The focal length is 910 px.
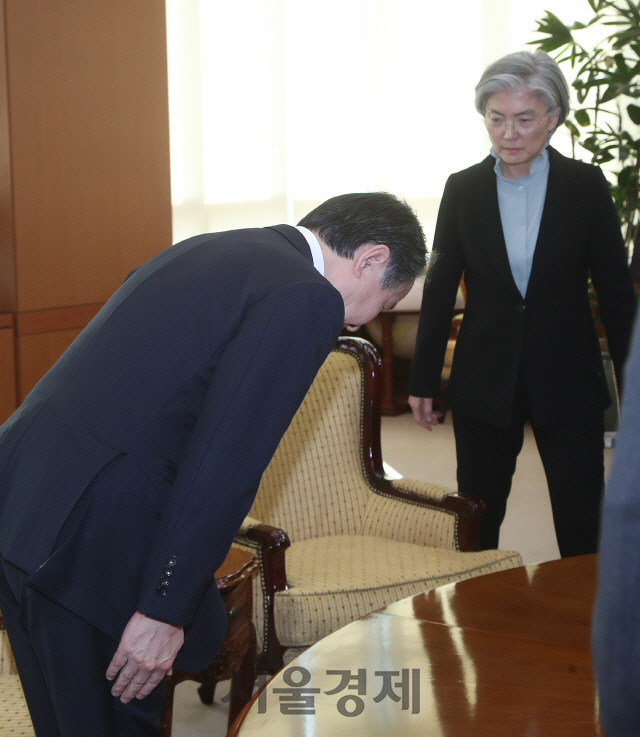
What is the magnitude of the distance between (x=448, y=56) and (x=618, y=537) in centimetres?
729

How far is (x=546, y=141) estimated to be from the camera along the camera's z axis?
8.39 ft

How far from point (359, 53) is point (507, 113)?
5.28m

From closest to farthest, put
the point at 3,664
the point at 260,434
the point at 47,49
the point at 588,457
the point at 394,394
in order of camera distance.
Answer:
the point at 260,434
the point at 3,664
the point at 588,457
the point at 47,49
the point at 394,394

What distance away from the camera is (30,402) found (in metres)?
1.39

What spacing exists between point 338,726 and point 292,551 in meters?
1.59

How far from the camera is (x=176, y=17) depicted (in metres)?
6.98

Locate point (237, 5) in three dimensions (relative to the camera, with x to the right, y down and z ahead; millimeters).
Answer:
(-647, -2848, 7117)

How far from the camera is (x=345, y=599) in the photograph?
236 cm

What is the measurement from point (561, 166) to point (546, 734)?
179cm

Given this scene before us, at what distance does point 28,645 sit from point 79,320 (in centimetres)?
283

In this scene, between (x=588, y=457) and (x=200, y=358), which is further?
(x=588, y=457)

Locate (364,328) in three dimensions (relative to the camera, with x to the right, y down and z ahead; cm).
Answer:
(34, -30, 688)

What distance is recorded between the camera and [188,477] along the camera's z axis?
1.24m

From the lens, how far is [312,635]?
7.66 ft

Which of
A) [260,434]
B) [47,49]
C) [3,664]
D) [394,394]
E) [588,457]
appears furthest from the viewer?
[394,394]

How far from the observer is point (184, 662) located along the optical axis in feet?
4.81

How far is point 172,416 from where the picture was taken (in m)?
1.32

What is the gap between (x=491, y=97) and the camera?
253 cm

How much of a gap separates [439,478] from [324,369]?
2.31 metres

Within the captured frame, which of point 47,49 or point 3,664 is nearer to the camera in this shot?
point 3,664

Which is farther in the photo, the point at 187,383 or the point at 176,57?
the point at 176,57

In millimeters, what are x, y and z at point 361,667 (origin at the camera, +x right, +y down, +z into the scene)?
(63, 454, 1376)
